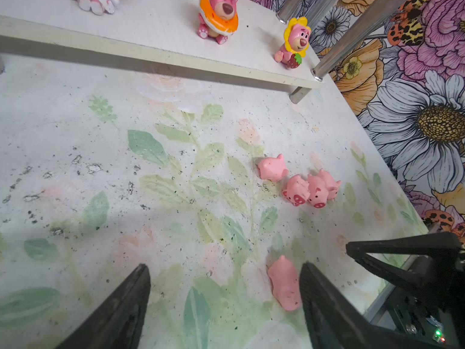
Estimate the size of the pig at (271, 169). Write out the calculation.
Real span ≈ 4.0 cm
Edge pixels: (259, 173), (285, 166)
Span in the image = √((285 - 259)² + (173 - 166)²) = 27 px
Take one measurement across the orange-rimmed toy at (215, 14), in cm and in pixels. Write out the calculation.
Real span ≈ 4.7 cm
Edge pixels: (198, 14), (237, 15)
Span in the image = √((237 - 198)² + (15 - 14)²) = 39 px
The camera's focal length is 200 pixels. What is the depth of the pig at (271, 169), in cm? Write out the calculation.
Distance from the camera = focal length · real span / span in the image = 200 · 4.0 / 27 = 29.6 cm
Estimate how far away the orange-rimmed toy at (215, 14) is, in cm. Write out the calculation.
Distance from the camera = focal length · real span / span in the image = 200 · 4.7 / 39 = 24.1 cm
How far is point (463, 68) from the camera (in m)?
0.491
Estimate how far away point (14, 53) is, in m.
0.204
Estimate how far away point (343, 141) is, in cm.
48.7
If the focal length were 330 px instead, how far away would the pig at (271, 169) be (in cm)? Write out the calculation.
Distance from the camera = focal length · real span / span in the image = 330 · 4.0 / 27 = 48.9 cm
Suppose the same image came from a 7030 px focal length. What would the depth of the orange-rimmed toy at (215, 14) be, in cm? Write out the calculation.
Distance from the camera = focal length · real span / span in the image = 7030 · 4.7 / 39 = 847.2 cm
